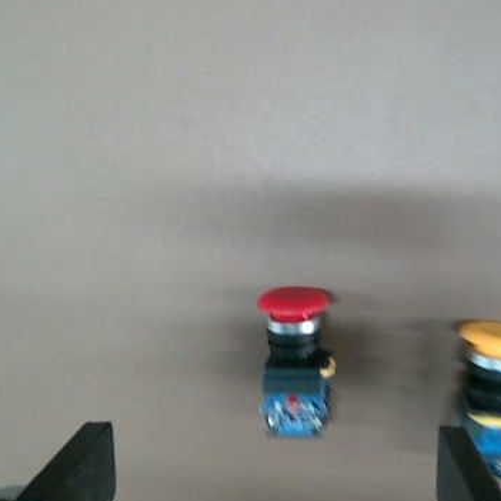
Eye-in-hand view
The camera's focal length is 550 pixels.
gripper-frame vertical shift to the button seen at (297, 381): down by 3 centimetres
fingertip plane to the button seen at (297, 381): 13 centimetres
